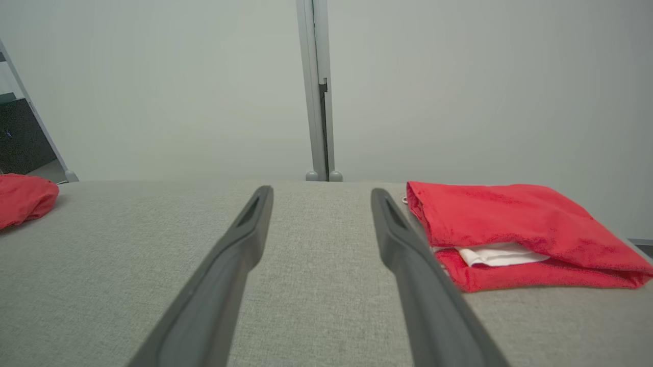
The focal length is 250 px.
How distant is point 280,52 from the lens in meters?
0.606

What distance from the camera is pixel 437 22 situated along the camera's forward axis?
0.523 meters

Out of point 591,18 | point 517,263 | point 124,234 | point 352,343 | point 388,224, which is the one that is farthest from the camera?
point 591,18

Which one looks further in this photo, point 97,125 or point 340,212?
point 97,125

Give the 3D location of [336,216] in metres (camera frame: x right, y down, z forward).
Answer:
(0.016, 0.048, 0.336)

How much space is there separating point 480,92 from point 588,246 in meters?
0.449

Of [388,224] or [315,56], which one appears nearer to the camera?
[388,224]

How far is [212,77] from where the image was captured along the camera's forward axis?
664 mm

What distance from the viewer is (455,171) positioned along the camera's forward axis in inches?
26.56

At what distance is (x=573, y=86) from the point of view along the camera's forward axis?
529mm

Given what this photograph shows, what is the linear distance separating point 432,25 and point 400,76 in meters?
0.117

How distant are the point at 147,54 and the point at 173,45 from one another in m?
0.092

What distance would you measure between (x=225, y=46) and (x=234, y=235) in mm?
684

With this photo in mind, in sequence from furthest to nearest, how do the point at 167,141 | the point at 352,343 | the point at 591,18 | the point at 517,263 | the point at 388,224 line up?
1. the point at 167,141
2. the point at 591,18
3. the point at 517,263
4. the point at 352,343
5. the point at 388,224

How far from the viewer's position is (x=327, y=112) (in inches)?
26.05

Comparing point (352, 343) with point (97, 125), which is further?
point (97, 125)

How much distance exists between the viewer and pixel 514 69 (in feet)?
1.759

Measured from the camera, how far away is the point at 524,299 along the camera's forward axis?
0.212 m

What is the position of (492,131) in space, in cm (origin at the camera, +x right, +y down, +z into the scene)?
(41.3, -12.2, 60.7)

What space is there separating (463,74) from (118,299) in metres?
0.709

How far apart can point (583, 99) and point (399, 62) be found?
0.425 metres

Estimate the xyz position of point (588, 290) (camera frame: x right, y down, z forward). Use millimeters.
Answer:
(244, 102, 215)

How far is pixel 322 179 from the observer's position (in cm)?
76.1
